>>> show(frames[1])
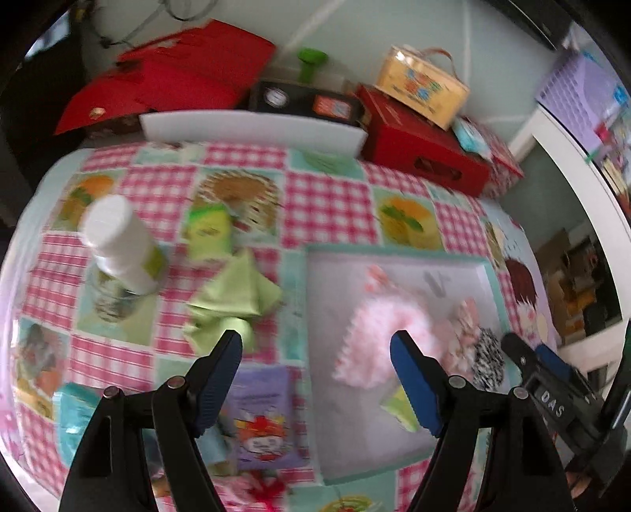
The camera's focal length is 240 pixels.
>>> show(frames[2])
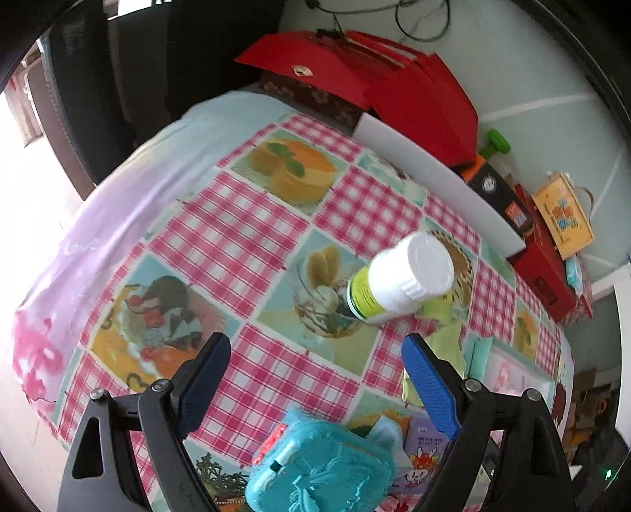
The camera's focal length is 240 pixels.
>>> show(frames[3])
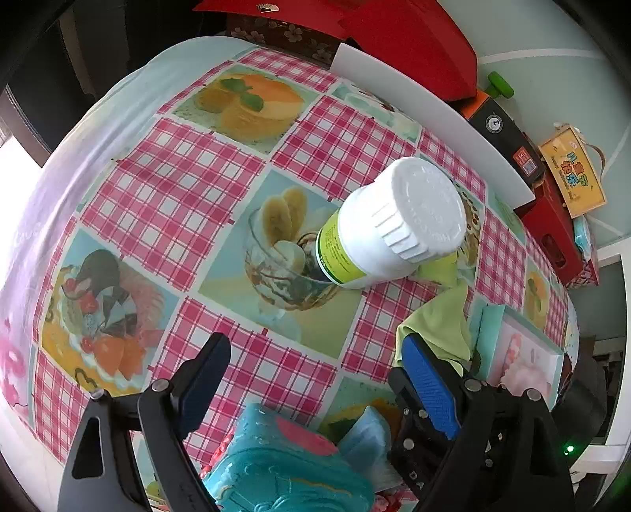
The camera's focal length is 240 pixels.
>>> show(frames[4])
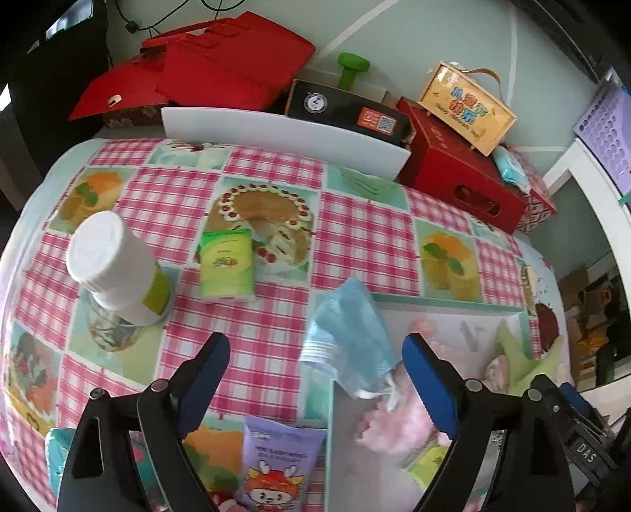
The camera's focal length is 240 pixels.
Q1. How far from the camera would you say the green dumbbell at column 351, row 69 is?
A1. approx. 0.399 meters

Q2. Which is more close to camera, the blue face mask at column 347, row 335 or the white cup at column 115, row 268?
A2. the white cup

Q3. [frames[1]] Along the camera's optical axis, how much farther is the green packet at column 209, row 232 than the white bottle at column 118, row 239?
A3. approx. 0.097 meters

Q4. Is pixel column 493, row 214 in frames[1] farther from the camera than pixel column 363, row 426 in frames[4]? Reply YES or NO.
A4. YES

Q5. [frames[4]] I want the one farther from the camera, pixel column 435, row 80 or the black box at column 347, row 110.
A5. pixel column 435, row 80

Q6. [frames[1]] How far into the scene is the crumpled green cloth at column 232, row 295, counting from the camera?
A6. approx. 0.216 meters

